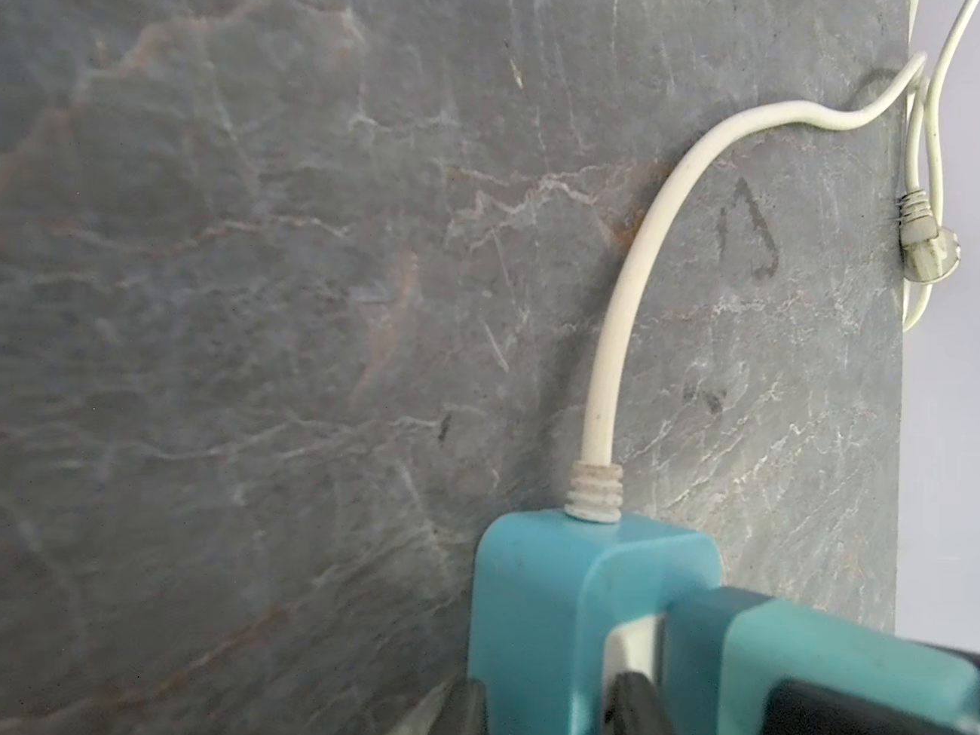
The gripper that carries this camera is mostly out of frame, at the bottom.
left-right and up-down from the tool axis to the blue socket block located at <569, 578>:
Right 7 mm, up 23 mm.
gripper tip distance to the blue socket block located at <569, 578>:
25 mm.
